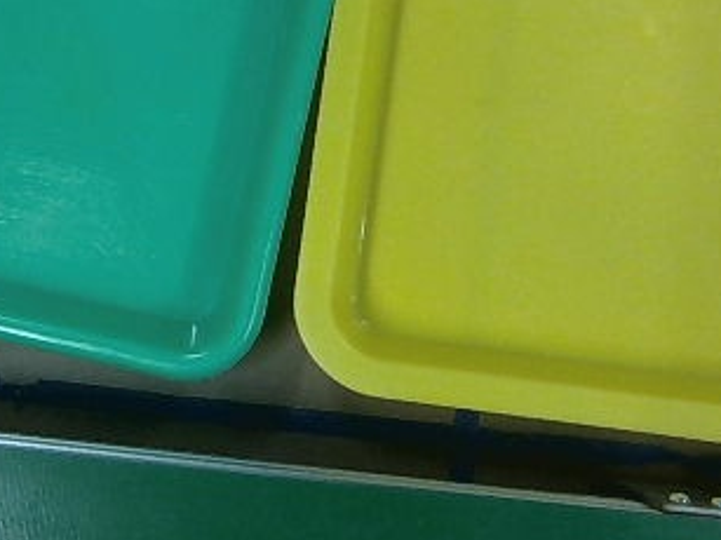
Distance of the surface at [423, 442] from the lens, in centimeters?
44.6 cm
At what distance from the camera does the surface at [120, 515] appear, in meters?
0.374 m
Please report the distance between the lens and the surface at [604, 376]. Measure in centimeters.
43.6 cm
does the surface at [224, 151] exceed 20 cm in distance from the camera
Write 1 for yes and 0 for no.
1
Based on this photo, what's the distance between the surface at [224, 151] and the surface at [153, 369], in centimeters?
9.3 cm
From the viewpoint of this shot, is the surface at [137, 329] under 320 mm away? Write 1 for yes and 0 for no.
0
